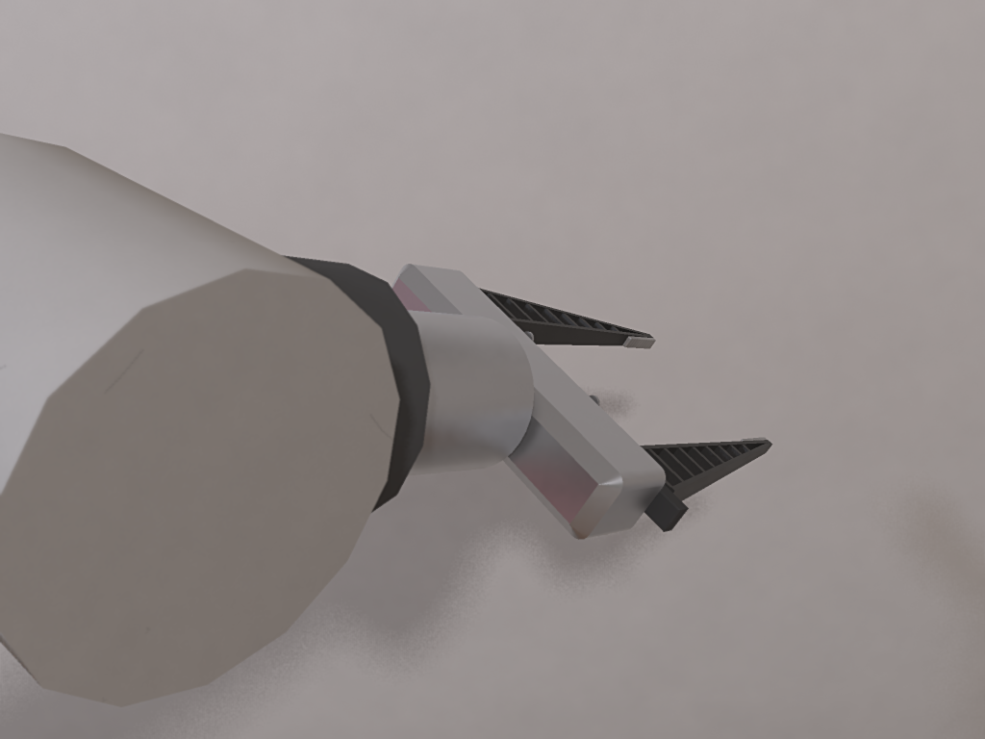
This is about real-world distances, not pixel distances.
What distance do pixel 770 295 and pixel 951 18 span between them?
17.5cm

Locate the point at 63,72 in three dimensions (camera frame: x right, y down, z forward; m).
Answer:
(-0.214, -0.148, 0.527)

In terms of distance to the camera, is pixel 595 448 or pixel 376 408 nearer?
pixel 376 408

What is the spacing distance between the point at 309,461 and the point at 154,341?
4.9cm

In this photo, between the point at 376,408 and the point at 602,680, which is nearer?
the point at 376,408

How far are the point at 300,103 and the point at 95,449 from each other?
1.321 feet

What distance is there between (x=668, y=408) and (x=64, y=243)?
51.2 centimetres

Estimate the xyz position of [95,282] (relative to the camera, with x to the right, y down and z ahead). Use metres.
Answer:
(-0.066, -0.014, 0.175)

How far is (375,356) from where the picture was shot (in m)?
0.214

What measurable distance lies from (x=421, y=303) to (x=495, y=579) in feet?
1.381

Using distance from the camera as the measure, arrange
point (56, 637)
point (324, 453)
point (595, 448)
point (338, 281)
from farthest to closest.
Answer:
1. point (595, 448)
2. point (338, 281)
3. point (324, 453)
4. point (56, 637)

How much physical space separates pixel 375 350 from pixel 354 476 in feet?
0.095

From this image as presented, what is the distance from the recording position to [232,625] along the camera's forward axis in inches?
8.38

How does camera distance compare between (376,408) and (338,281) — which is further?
(338,281)

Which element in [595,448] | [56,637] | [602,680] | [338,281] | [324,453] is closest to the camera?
[56,637]

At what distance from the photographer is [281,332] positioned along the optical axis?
0.631ft

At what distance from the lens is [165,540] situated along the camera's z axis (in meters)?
0.191

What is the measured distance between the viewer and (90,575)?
18.1 cm

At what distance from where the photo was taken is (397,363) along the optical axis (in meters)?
0.251

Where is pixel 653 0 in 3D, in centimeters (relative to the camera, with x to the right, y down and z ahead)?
(8.1, -18.5, 52.9)

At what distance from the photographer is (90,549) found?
179 millimetres

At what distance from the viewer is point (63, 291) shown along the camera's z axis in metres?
0.176

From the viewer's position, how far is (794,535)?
0.726 m
